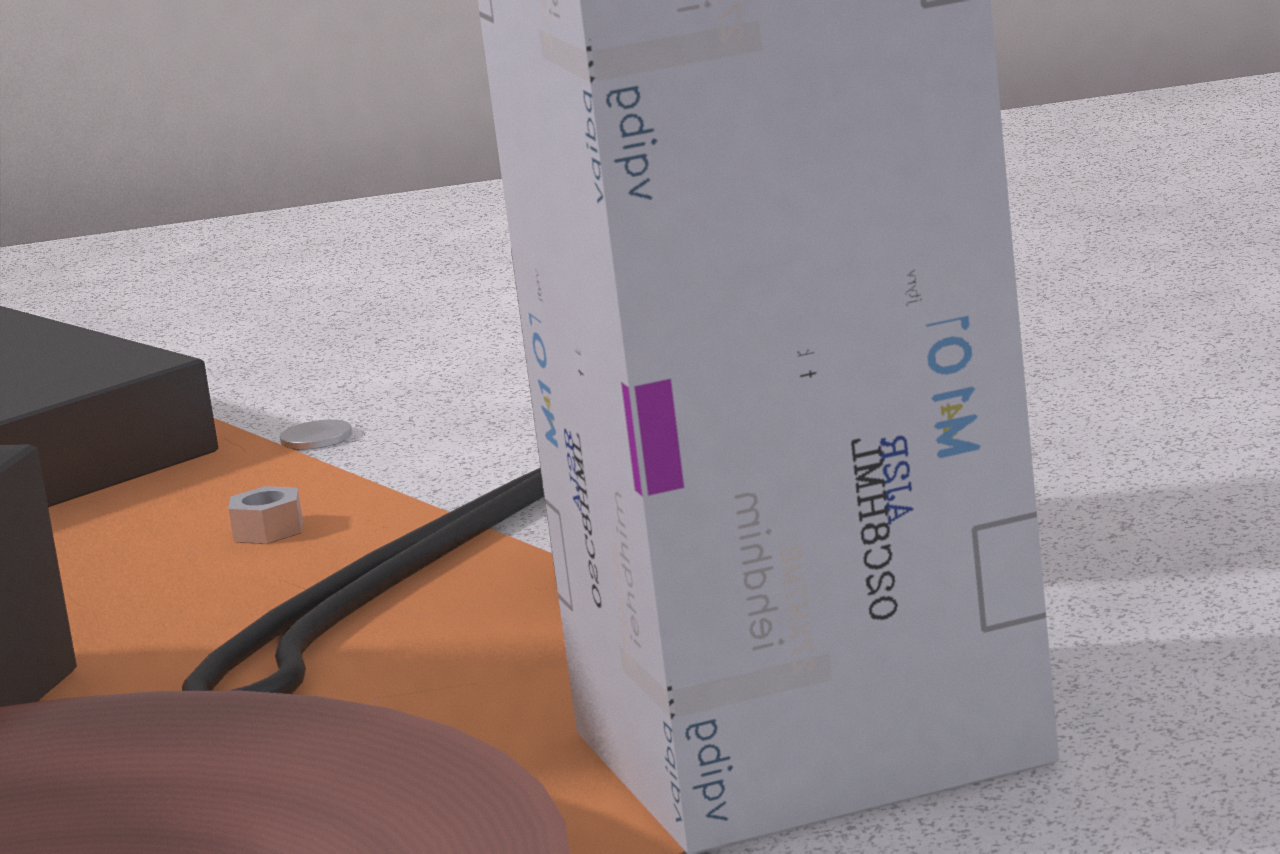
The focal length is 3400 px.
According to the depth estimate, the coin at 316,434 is eight hundred sixty-nine millimetres from the camera.
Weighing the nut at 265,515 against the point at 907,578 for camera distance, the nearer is the point at 907,578.
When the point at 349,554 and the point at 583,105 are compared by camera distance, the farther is the point at 349,554.
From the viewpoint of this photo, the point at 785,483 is five hundred eighty-eight millimetres away.
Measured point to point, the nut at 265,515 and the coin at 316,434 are seventy-eight millimetres apart.
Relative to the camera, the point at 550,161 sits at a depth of five hundred ninety-two millimetres.
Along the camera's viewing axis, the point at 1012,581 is six hundred seven millimetres out.
